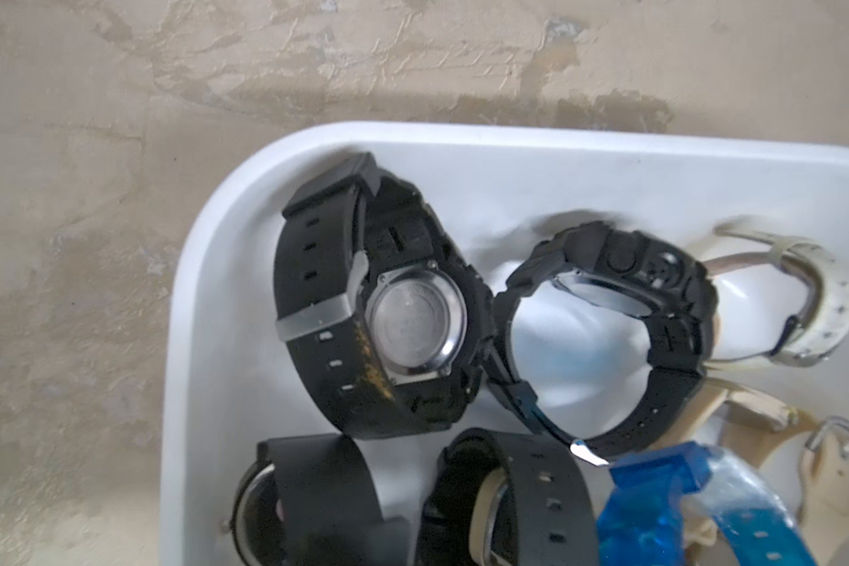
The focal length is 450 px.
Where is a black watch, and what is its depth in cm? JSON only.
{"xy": [601, 261], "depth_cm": 14.4}
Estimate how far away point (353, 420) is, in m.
0.112
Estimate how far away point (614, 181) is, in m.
0.139
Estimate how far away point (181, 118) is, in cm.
18.6
